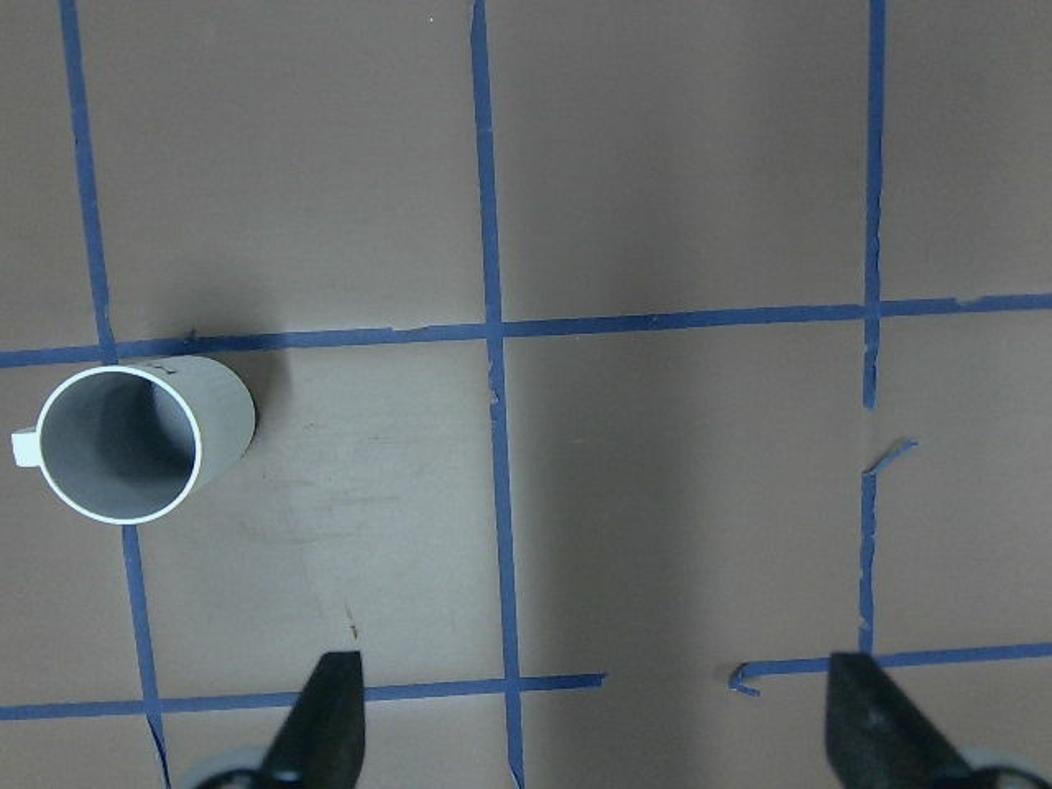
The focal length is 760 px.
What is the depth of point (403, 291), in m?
0.47
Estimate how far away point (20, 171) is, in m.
0.46
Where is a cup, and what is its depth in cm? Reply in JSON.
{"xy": [125, 439], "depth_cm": 46.0}
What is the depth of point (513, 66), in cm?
45.4
